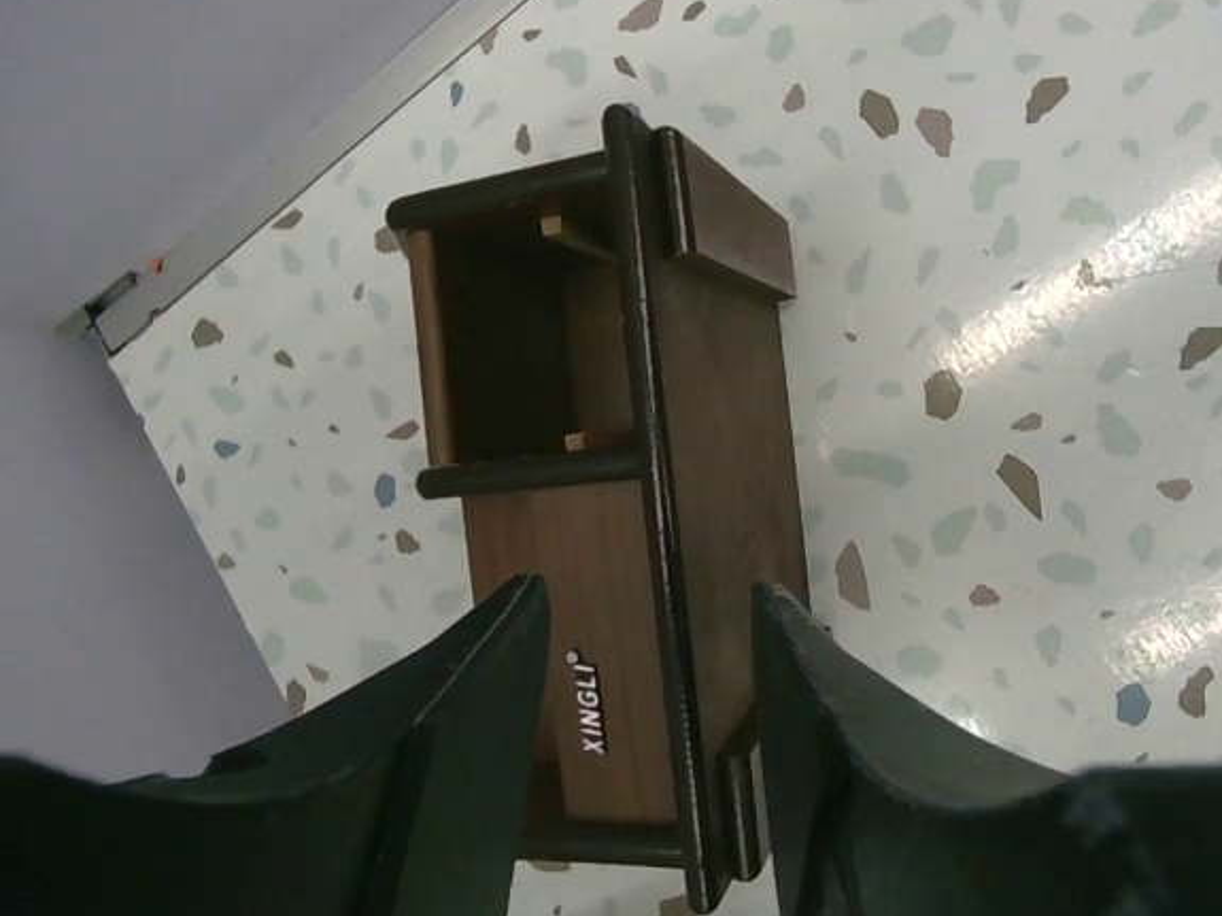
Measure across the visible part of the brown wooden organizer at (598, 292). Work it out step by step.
Real span ≈ 18.4 cm
Opposite edges: (580, 157), (659, 863)
Span in the image = √((659 − 580)² + (863 − 157)²) = 710 px
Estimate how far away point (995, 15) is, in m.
0.309
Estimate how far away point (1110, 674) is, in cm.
30.9
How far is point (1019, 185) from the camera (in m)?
0.310
